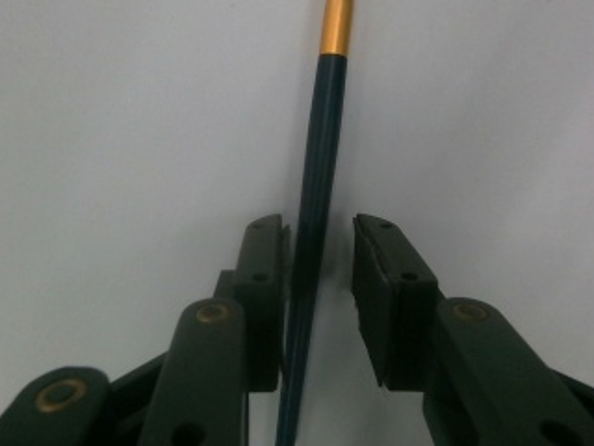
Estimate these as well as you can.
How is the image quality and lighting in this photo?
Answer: Dim, slightly soft and grainy
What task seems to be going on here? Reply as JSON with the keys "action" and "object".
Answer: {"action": "positioning the open gripper to grasp", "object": "thin dark stick with a gold section, possibly a brush"}
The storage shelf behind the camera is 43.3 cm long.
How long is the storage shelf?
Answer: 43.3 cm
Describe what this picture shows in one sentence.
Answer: Two black gripper fingers are open on either side of a thin dark stick with a gold section at the top, against a plain pale surface.
The spot at pixel (268,251) vs the spot at pixel (427,17): is the first one nearer the camera?
Answer: yes
